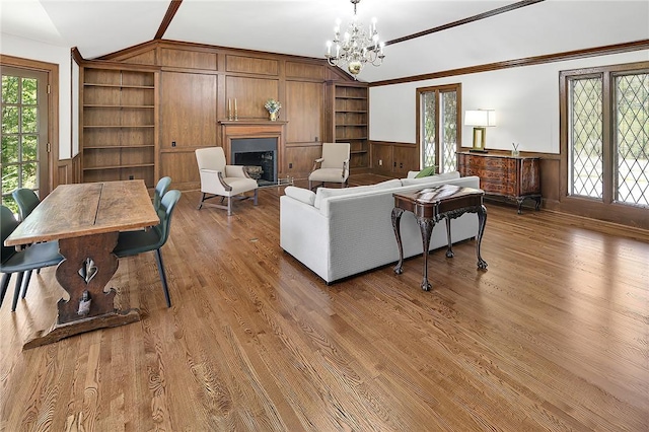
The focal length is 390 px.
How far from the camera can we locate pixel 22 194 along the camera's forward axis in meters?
3.03

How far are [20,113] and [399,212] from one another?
407 centimetres

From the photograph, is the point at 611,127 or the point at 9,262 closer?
the point at 9,262

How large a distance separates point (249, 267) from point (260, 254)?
1.26 ft

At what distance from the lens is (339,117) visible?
9164 mm

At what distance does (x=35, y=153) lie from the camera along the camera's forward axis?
14.6 feet

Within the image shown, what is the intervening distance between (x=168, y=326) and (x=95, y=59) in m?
5.70

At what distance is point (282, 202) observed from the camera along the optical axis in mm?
3781

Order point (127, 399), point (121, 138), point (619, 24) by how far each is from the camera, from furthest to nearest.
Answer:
point (121, 138) > point (619, 24) > point (127, 399)

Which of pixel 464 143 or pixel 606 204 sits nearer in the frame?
pixel 606 204

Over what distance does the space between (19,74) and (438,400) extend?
4965 millimetres

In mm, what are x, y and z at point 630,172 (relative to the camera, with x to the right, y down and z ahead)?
(3810, -537, 4918)

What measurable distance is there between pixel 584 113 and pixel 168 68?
6.58 m

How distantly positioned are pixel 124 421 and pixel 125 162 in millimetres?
6182

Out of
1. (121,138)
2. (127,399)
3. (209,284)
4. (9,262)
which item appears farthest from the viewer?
(121,138)

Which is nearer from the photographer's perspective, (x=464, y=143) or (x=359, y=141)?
(x=464, y=143)

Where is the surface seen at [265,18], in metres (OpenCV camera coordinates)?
(-0.86, -2.87, 5.74)

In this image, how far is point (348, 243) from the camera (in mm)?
3219

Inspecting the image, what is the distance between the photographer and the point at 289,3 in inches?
200

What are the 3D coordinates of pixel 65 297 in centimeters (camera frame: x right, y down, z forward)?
(-191, 60, 291)

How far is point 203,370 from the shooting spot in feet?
6.72

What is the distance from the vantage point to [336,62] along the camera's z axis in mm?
5211

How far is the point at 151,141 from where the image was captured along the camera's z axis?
7.10 meters
